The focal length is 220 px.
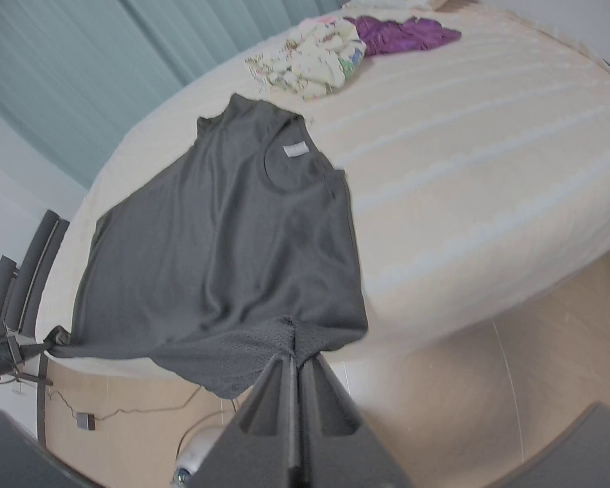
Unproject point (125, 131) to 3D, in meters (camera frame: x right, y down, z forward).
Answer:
(-1.561, -0.989, 1.382)

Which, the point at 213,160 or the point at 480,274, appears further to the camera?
the point at 213,160

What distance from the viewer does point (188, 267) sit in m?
0.25

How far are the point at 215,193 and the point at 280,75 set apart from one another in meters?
0.29

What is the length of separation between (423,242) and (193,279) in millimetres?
245

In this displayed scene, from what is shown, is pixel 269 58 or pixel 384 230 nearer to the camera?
pixel 384 230

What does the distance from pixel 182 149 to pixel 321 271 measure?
0.47 metres

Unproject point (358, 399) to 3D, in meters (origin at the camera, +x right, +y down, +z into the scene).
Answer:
(0.137, 0.386, 0.463)

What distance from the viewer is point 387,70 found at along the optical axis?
0.33 meters

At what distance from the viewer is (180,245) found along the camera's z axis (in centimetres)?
27.2

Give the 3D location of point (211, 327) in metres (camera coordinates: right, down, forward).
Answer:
(-0.093, 0.084, 0.197)

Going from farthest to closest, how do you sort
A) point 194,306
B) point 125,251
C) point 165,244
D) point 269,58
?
1. point 269,58
2. point 125,251
3. point 165,244
4. point 194,306

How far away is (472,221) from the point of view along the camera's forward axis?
6.50 inches

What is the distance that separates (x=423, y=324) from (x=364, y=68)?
457mm

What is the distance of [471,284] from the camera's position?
0.17 meters

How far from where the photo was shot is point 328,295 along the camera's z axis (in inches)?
6.94

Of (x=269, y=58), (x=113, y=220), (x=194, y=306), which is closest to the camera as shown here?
(x=194, y=306)

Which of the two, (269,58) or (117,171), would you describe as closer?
(269,58)

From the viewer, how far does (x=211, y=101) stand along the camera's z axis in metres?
0.57

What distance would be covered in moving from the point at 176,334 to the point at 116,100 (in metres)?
2.06

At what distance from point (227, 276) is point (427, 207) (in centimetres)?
21.1

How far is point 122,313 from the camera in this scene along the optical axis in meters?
0.26

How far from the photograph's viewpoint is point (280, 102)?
381 millimetres
